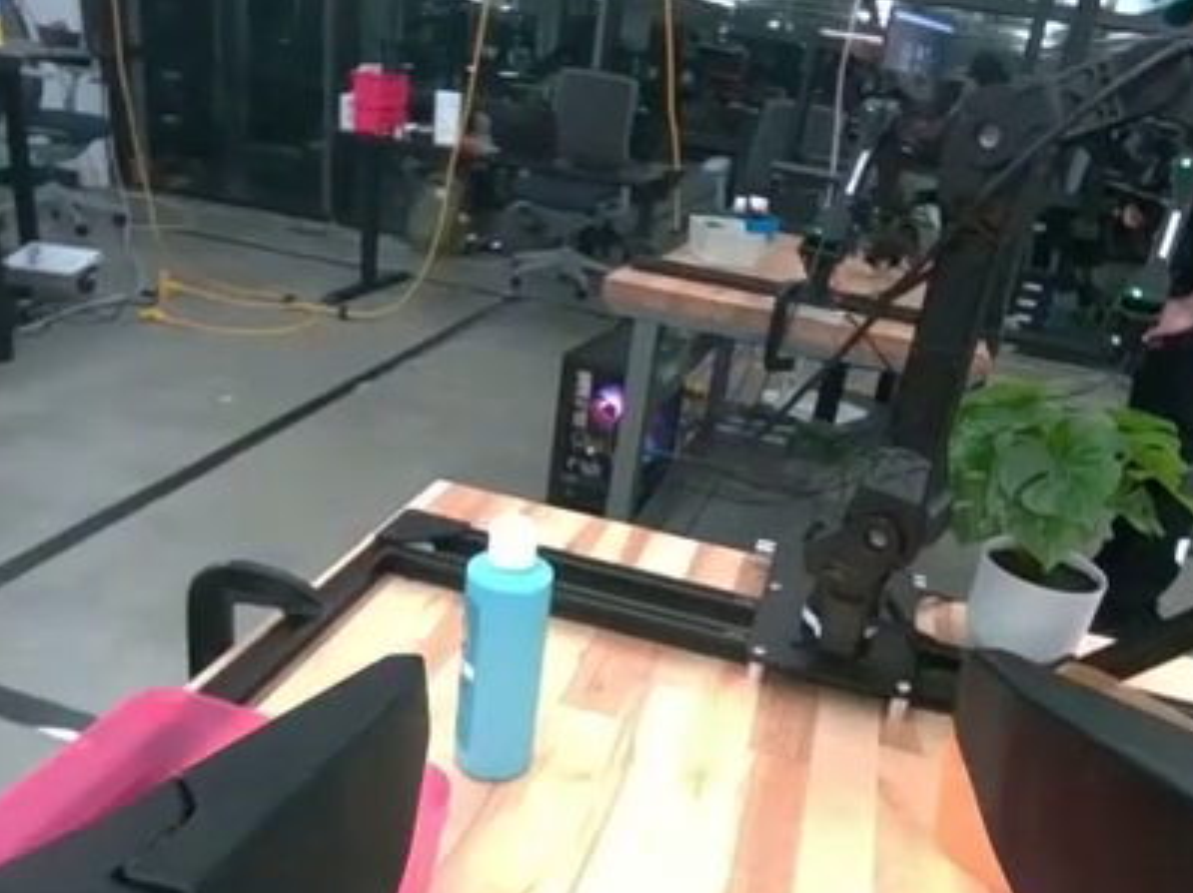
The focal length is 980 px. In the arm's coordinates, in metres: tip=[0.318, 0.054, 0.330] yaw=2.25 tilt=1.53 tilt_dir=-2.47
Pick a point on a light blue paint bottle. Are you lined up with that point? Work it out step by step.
Light blue paint bottle: at (511, 579)
Spot straight below the gripper: below the picture
Gap right in the picture ≈ -0.050 m
Gap up in the picture ≈ 0.399 m
Picture right, in the arm's axes = (cos(yaw), sin(yaw)) = (cos(2.25), sin(2.25)) = (-0.628, 0.778)
Picture up, in the arm's axes = (-sin(yaw), cos(yaw)) = (-0.778, -0.628)
Move = gap right × picture right + gap up × picture up = -0.050 × (-0.628, 0.778) + 0.399 × (-0.778, -0.628) = (-0.279, -0.289) m
New position = tip + move = (0.318, 0.054) + (-0.279, -0.289) = (0.039, -0.235) m
Distance to move = √((-0.279)² + (-0.289)²) = 0.402 m
Lined up (within 0.02 m)? 0.402 ≥ 0.02, so no
